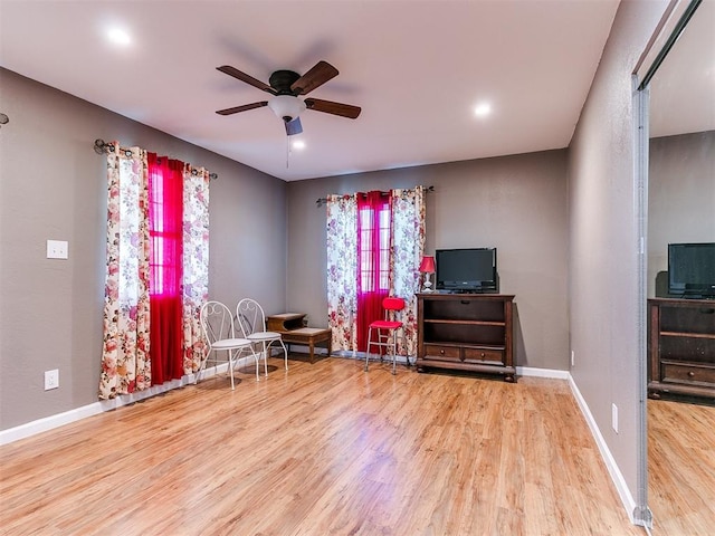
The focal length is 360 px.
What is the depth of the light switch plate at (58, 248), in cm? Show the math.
Opposite edges: (46, 249), (68, 249)
True size ≈ 17.3 cm
Size in pixels = 68 - 46 = 22 px
Distance from the camera = focal length * true size / size in pixels = 360 * 17.3 / 22 = 283.1 cm
